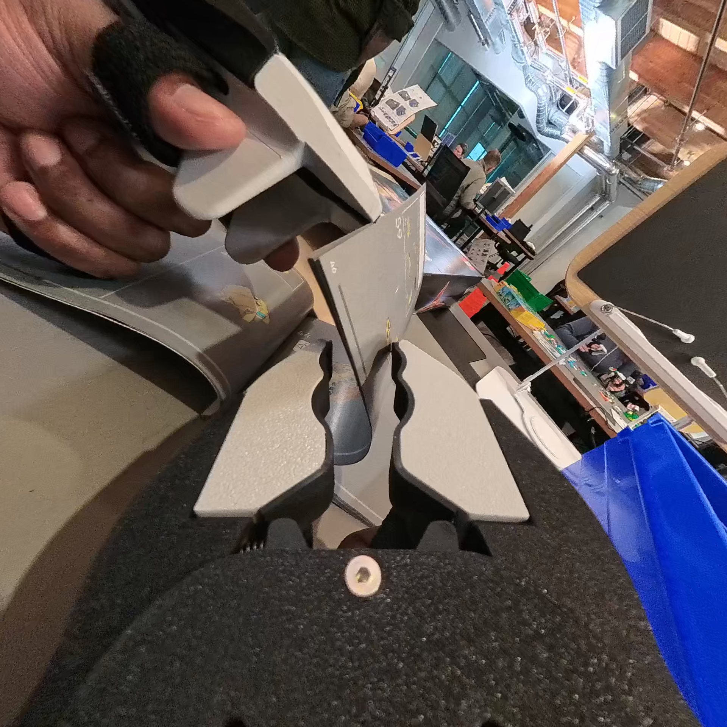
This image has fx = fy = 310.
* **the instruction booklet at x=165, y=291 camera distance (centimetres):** 15.9
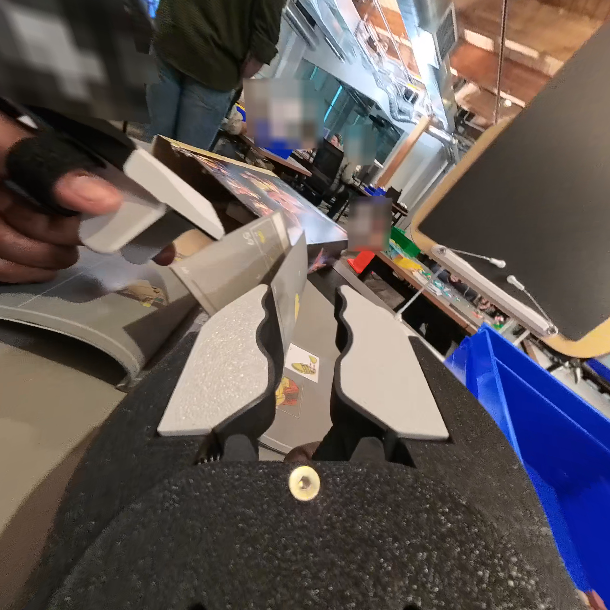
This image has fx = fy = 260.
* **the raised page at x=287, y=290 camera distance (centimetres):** 15.4
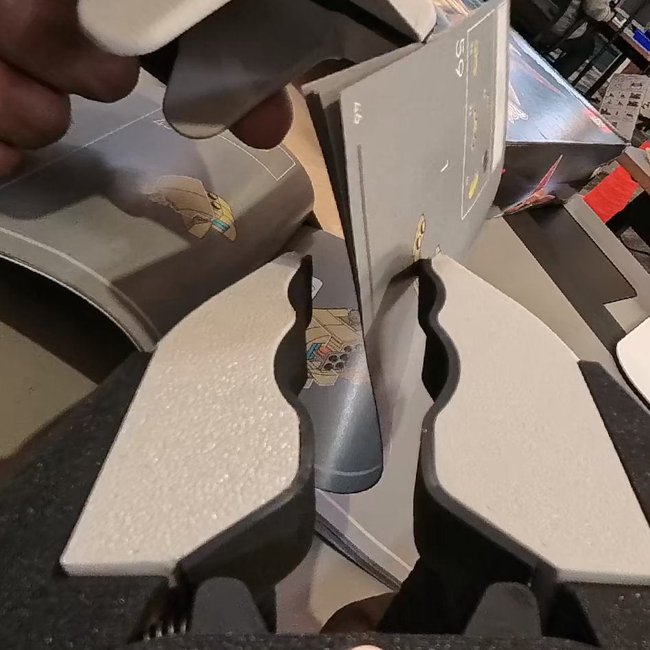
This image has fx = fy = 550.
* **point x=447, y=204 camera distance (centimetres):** 14.8
